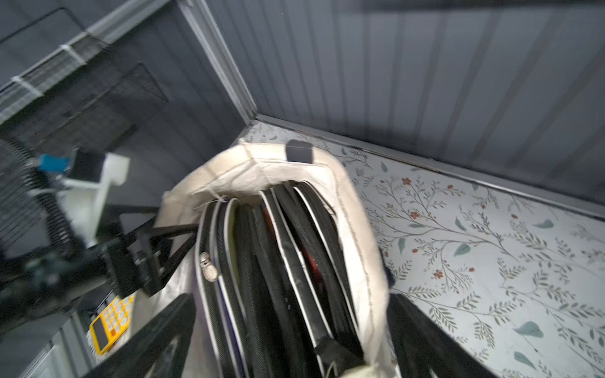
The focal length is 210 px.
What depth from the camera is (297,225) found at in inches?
10.77

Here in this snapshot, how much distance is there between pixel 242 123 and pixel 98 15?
1.392 ft

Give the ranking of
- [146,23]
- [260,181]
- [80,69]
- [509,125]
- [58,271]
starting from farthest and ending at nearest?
[146,23]
[80,69]
[509,125]
[260,181]
[58,271]

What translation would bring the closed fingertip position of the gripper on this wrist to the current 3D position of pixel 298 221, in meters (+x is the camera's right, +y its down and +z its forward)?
(0.005, -0.007, 0.180)

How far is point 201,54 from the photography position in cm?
60.2

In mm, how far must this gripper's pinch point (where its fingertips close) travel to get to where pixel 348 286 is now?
159

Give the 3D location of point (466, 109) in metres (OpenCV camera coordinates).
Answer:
(0.297, -0.122, 0.365)

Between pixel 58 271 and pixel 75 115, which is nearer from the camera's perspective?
pixel 58 271

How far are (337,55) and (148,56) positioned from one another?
446mm

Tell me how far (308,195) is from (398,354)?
0.681 feet

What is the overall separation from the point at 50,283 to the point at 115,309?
16.30 inches

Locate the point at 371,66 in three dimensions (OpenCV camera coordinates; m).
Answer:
(0.149, -0.212, 0.404)

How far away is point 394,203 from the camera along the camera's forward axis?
1.474 feet

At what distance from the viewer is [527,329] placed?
11.95 inches

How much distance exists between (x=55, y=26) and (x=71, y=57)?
49 millimetres

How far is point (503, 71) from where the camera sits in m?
0.30

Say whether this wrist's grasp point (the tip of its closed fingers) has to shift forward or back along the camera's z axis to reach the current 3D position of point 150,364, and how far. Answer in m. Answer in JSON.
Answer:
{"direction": "back", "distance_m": 0.035}

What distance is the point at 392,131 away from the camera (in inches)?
19.14

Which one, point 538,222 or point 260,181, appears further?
point 538,222

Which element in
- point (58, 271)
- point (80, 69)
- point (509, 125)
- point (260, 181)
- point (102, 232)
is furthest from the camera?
point (80, 69)

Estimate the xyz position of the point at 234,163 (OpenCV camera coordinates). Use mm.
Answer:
(-81, -29, 292)

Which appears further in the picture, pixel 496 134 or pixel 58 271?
pixel 496 134

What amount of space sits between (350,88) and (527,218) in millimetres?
392

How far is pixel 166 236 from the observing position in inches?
9.58

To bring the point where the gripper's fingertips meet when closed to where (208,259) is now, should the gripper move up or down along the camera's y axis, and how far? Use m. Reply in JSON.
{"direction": "down", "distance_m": 0.034}

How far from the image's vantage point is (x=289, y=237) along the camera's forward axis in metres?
0.27

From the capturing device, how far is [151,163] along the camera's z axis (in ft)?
1.91
